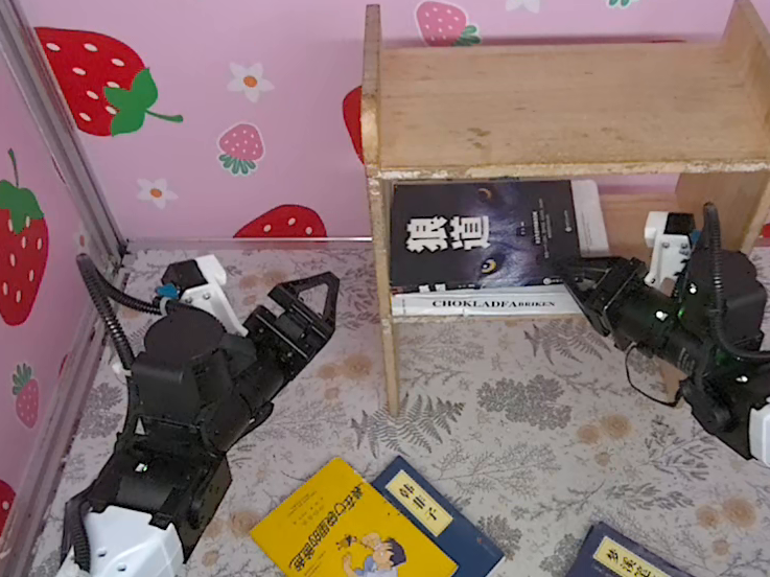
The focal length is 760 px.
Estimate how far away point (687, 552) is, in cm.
91.4
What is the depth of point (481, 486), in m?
0.97
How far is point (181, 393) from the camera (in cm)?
54.8
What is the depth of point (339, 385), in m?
1.07
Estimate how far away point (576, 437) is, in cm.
102.0
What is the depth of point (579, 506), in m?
0.95
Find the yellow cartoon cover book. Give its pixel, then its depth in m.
(339, 541), 0.903 m
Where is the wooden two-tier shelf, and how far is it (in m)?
(721, 118), 0.755 m
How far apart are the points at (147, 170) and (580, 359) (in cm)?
71.3
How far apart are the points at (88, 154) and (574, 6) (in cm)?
73.5
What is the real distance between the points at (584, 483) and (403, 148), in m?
0.50
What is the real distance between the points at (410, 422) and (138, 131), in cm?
58.4
